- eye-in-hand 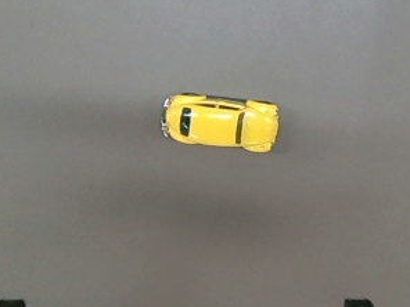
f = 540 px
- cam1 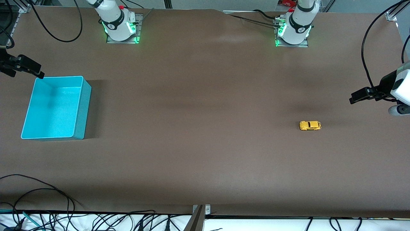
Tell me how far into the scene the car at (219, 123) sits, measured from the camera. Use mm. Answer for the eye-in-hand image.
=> From where the picture was taken, the car at (219, 123) is about 484 millimeters away.
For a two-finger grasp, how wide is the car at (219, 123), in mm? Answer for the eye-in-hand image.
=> The estimated width of the car at (219, 123) is 44 millimeters.
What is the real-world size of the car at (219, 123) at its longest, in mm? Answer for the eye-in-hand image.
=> The estimate for the length of the car at (219, 123) is 108 millimeters.
